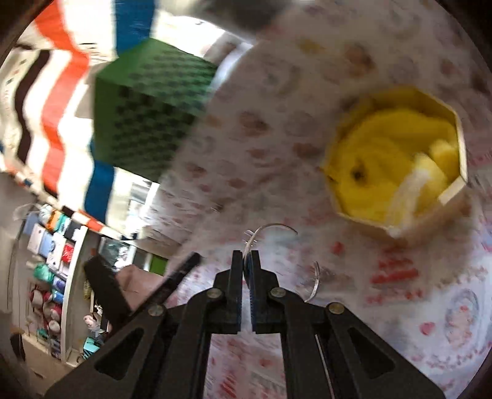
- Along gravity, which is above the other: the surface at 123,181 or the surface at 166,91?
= surface at 123,181
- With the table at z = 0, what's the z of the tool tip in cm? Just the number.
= 7.2
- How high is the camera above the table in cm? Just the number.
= 14.9
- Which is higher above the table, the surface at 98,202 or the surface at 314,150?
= surface at 98,202
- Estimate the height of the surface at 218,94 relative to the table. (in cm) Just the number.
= 13.4
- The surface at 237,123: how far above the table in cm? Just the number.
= 9.5
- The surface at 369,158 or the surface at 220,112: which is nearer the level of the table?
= surface at 369,158
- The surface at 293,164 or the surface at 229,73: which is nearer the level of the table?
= surface at 293,164
